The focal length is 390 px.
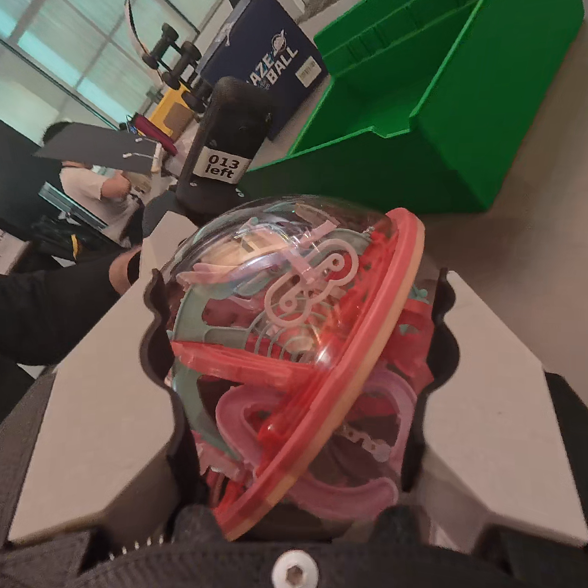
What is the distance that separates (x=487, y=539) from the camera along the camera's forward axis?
6.0 cm

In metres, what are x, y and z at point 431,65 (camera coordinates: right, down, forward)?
(0.147, -0.242, 0.421)

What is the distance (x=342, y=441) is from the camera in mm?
133

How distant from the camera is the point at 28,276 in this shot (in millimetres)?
497

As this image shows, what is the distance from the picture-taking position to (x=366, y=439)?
13.5cm

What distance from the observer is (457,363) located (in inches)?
3.49

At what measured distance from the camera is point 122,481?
63mm

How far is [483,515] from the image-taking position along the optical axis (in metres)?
0.06

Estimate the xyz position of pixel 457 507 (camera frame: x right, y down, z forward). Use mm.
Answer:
(28, 36, 64)

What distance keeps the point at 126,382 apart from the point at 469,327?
83 millimetres

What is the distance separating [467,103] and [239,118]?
148 mm

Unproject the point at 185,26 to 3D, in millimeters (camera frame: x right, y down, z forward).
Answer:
(-1301, -3232, 4873)

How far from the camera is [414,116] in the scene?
0.713 ft

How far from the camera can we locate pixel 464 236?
0.28 m
